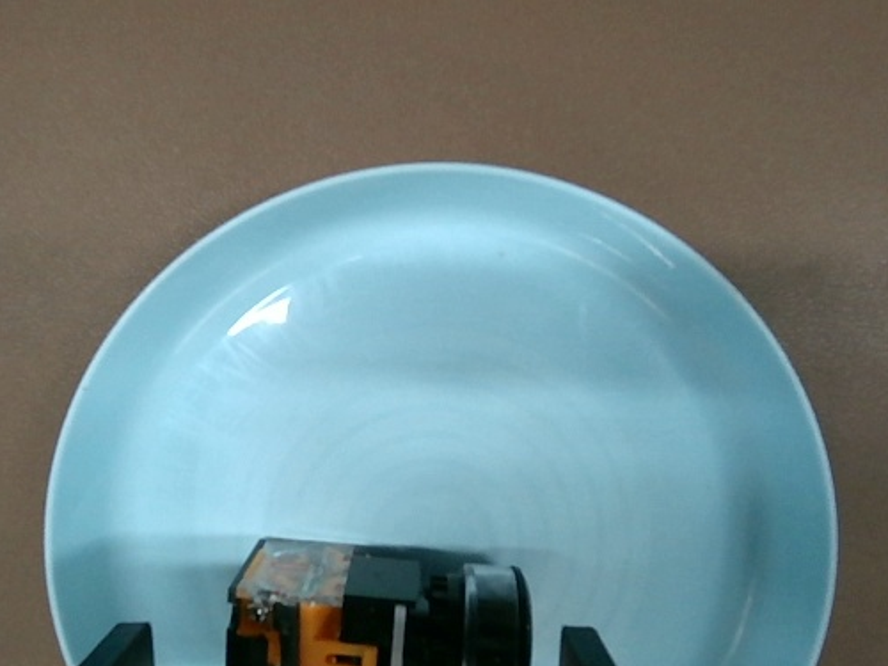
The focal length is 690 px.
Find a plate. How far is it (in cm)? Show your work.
Pixel: (467, 359)
Edges: (48, 492), (832, 492)
Span in the image = 832 - 48 = 784 px
True span ≈ 18.1 cm
Depth = focal length * true span / span in the image = 690 * 18.1 / 784 = 15.9 cm
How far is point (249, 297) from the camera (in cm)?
16.4
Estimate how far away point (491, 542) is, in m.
0.176
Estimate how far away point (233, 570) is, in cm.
17.9
